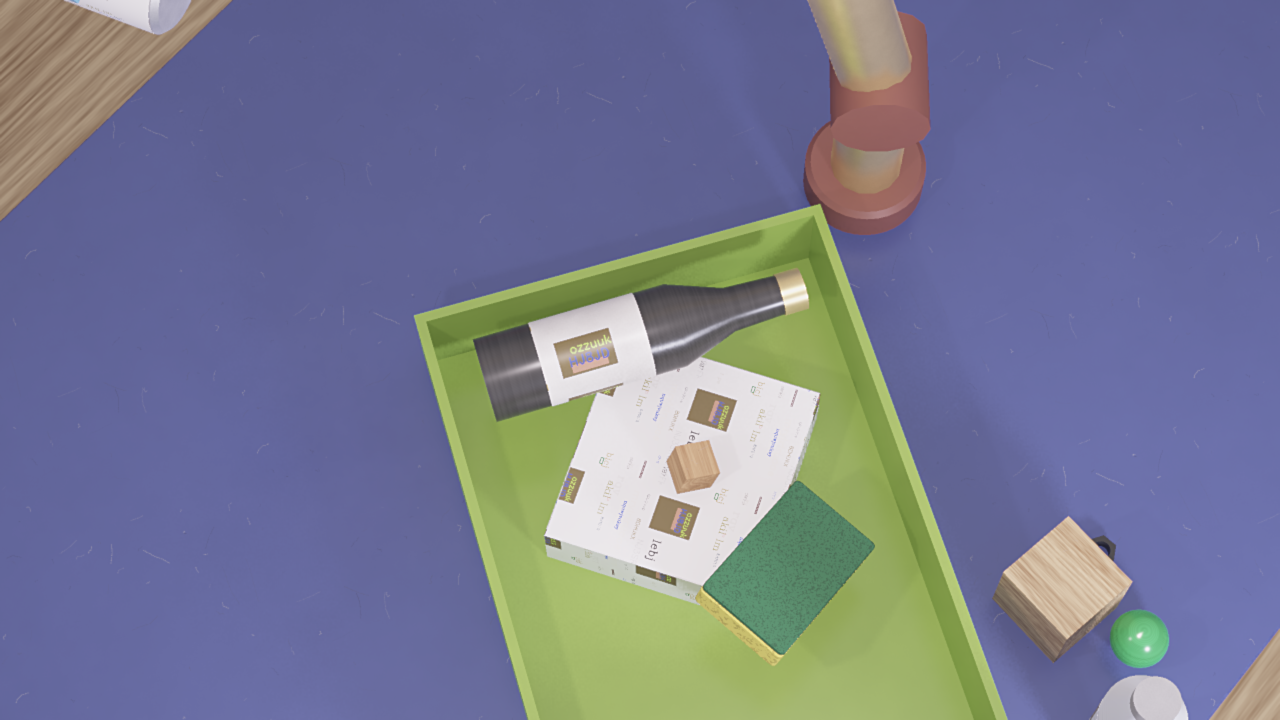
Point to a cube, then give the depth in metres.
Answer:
(1061, 589), 1.594 metres

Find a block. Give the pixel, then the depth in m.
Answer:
(693,466), 1.610 m

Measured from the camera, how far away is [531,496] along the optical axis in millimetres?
1685

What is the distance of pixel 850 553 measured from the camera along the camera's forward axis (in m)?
1.595

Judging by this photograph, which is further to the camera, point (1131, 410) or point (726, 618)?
point (1131, 410)

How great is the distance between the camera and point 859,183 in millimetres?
1725

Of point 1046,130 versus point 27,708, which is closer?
point 27,708

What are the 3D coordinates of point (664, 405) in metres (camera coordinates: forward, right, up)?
(1.659, 0.017, -0.032)

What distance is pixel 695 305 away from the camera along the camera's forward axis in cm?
162.7

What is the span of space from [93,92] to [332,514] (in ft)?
3.707

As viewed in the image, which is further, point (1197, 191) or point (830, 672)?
point (1197, 191)

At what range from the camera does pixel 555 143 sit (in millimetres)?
1797

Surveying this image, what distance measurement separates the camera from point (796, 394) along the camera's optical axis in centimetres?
166.1

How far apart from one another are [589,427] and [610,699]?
0.189 m

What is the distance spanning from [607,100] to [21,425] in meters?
0.499

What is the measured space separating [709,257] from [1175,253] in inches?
13.84

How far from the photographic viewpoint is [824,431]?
1702 millimetres

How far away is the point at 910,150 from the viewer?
1.752 m

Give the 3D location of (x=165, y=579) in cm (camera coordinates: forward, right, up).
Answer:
(166.8, -33.5, -15.5)
